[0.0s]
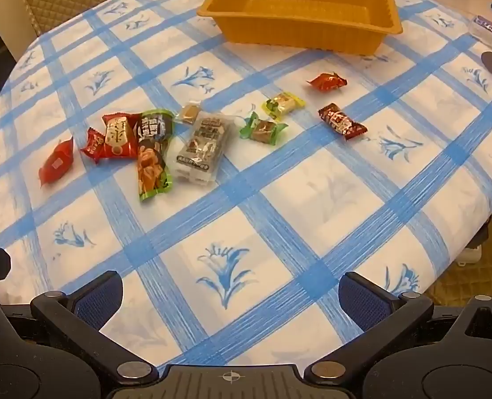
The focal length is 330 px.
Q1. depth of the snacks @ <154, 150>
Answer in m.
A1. 0.334

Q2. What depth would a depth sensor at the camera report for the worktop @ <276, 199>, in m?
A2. 0.318

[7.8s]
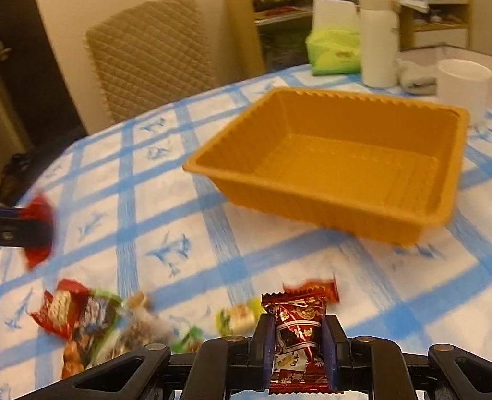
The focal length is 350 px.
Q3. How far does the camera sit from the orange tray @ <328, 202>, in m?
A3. 0.296

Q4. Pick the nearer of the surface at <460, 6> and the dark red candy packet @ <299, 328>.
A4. dark red candy packet @ <299, 328>

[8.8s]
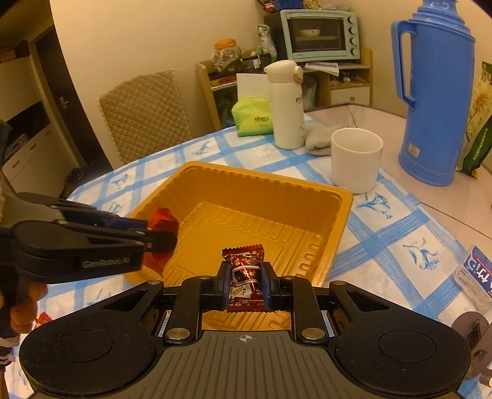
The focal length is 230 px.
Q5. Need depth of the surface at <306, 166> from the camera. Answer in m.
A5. 0.422

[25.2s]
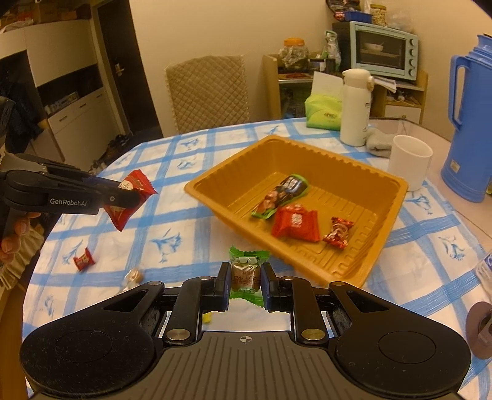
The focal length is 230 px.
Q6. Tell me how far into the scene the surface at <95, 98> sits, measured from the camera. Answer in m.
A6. 2.156

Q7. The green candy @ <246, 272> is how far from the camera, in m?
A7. 0.134

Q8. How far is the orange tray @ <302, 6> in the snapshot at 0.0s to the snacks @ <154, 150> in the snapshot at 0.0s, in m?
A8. 0.384

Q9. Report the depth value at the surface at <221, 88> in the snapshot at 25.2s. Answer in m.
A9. 1.108

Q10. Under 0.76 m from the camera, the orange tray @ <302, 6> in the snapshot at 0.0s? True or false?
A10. true

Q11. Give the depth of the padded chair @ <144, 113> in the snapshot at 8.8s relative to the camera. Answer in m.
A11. 1.030

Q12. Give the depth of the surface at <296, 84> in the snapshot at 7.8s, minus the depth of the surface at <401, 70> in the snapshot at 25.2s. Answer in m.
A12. -0.207

